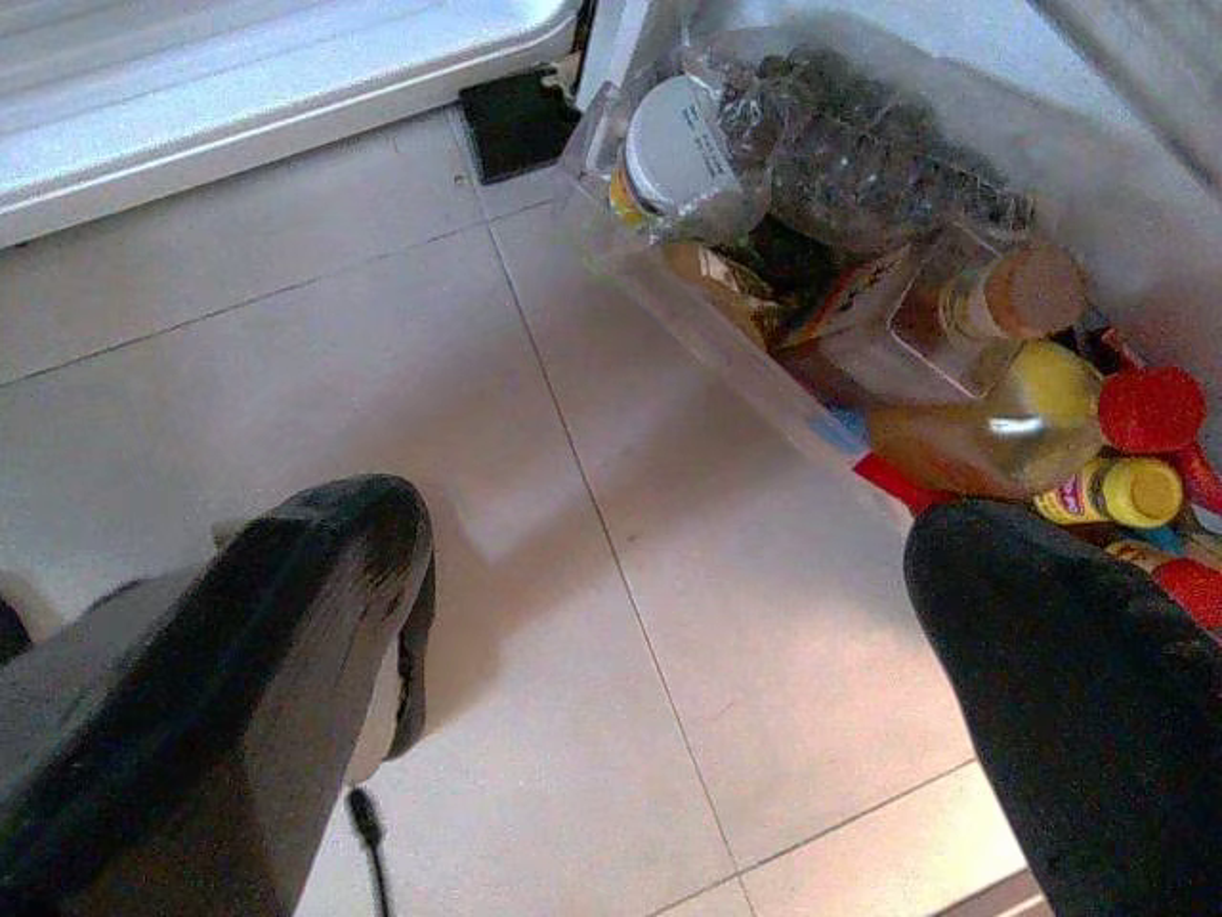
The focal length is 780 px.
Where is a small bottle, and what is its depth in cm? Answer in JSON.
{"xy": [1131, 491], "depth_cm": 36.5}
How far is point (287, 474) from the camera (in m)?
0.615
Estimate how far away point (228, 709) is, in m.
0.058
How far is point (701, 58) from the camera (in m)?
0.430
